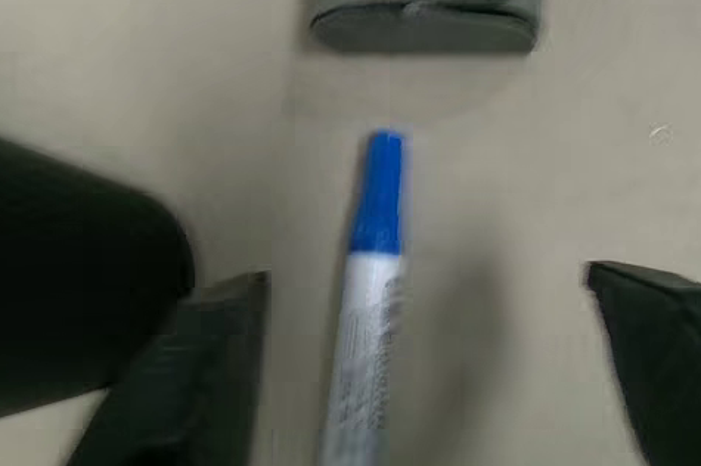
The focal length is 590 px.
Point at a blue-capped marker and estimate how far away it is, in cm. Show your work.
Location: (354, 431)
Edge pixels: (340, 327), (393, 332)
Apparent span = √((393 - 340)² + (332 - 327)²) = 53 px
Real span ≈ 1.2 cm
Depth = focal length · real span / apparent span = 590 · 1.2 / 53 = 13.4 cm
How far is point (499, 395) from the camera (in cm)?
13.9
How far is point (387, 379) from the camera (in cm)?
13.7
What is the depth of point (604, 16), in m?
0.142
